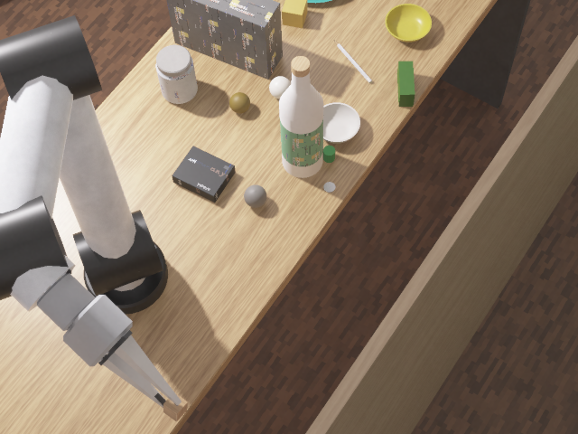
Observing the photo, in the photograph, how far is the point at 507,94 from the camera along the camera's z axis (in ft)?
9.053

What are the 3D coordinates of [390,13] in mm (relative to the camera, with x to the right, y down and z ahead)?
(201, -404, 2057)

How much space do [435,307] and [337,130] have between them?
1.668 ft

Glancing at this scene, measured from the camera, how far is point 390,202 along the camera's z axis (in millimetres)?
2616

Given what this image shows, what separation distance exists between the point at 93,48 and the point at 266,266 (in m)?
1.271

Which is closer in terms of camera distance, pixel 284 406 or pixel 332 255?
pixel 284 406

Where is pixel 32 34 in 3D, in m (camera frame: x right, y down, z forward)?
(-0.344, -0.244, 1.390)

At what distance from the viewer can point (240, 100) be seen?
1.950 metres

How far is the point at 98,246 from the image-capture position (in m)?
1.661

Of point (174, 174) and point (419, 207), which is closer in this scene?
point (174, 174)

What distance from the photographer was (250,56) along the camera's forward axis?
77.80 inches

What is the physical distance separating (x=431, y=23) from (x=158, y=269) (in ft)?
2.461

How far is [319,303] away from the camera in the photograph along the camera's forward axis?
8.174 feet

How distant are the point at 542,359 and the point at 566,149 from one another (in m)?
0.573

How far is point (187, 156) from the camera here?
191.0 centimetres

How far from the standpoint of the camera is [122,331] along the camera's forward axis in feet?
4.214

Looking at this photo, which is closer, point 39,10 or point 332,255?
point 332,255
